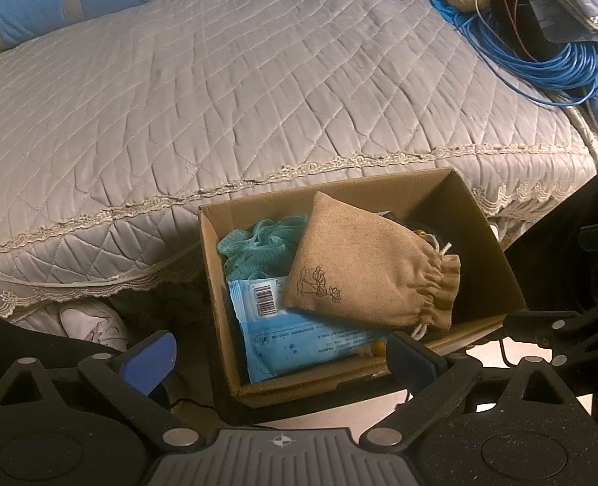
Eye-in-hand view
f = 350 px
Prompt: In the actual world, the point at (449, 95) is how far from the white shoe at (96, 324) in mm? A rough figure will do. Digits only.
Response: 648

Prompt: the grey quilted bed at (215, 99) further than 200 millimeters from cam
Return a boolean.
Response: true

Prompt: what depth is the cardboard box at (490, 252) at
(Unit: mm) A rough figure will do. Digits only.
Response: 299

